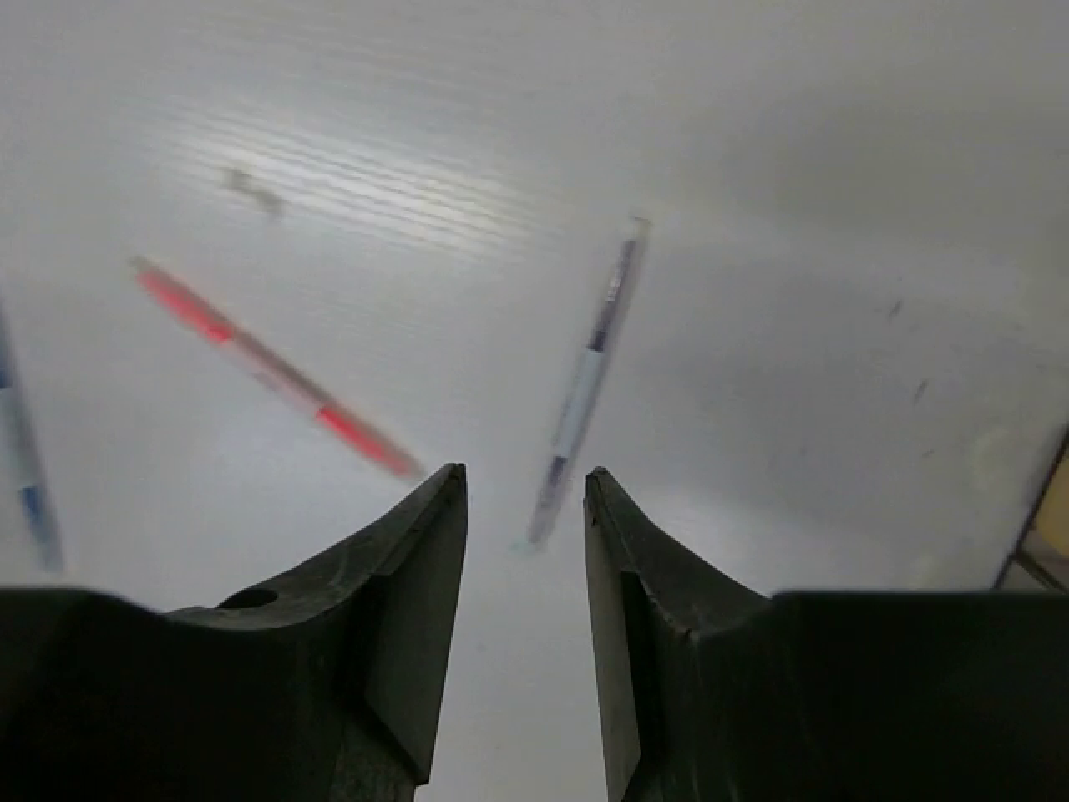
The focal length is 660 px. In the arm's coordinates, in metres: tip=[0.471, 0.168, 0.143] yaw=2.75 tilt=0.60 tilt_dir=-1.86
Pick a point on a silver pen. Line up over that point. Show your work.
Silver pen: at (588, 376)
Going straight down, the gripper lands at: (559, 357)
Error right in the picture ≈ 0.013 m
Error up in the picture ≈ -0.007 m
Picture right, in the arm's axes = (cos(yaw), sin(yaw)) = (cos(2.75), sin(2.75)) = (-0.924, 0.382)
Picture up, in the arm's axes = (-sin(yaw), cos(yaw)) = (-0.382, -0.924)
Move = error right * picture right + error up * picture up = 0.013 * (-0.924, 0.382) + (-0.007) * (-0.382, -0.924) = (-0.009, 0.011) m
Goal = tip + move = (0.471, 0.168) + (-0.009, 0.011) = (0.462, 0.179) m
Distance to move = sqrt((-0.009)^2 + 0.011^2) = 0.014 m
Lined up before moving (within 0.02 m)? 0.014 < 0.02, so yes
